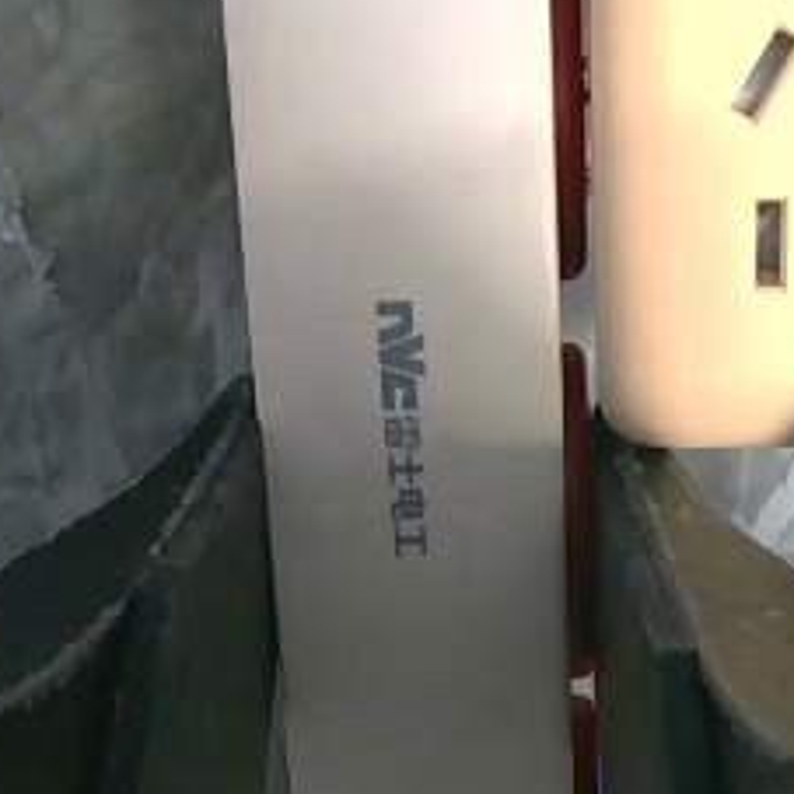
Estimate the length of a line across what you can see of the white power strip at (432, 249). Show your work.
Physical size ≈ 2.7 cm
Edges: (245, 256), (553, 245)
Apparent size = √((553 - 245)² + (256 - 245)²) = 308 px
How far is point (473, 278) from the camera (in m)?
0.121
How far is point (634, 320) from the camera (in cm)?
11.6
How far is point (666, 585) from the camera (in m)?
0.092
